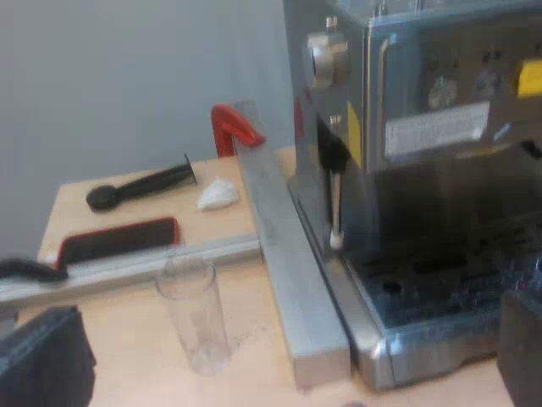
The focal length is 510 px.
**Is the white crumpled scrap @ 218,194 over 0.09 meters wide?**
No

**For the white crumpled scrap @ 218,194 to reach the location of the metal bar @ 284,254, what distances along the camera's left/right, up/down and forward/back are needed? Report lengths in m.**
0.092 right, 0.072 down and 0.170 back

